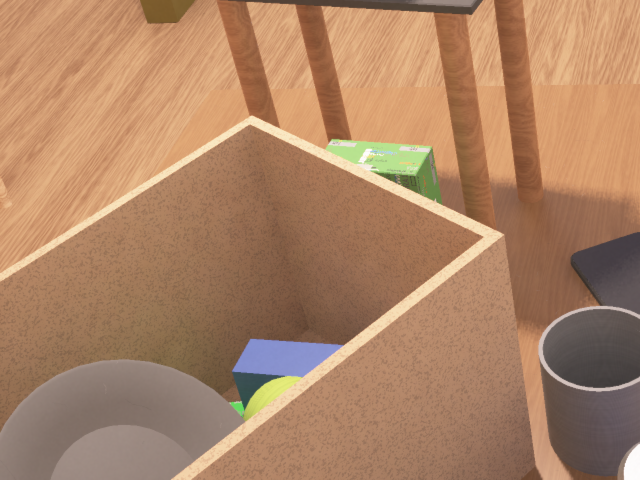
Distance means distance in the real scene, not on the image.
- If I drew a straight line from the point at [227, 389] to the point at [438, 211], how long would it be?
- 12.2 in.
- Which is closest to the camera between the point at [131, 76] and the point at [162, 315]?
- The point at [162, 315].
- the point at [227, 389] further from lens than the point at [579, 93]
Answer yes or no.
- No.
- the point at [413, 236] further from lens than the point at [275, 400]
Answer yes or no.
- Yes.
